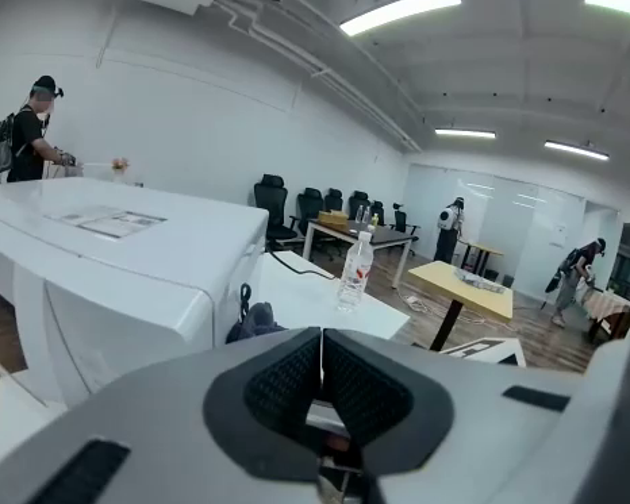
[request] What's the distance from my viewpoint to the spot at pixel (195, 189), in feet? Tell me briefly.
[reply] Approximately 7.3 feet.
[request] What's the z-distance of the spot at pixel (340, 215) from the camera, in feet? Tell me briefly.
[reply] That's 6.7 feet.
[request] How far off is the spot at pixel (195, 189) from the spot at pixel (281, 73), in feet? Tell me briefly.
[reply] That's roughly 6.6 feet.
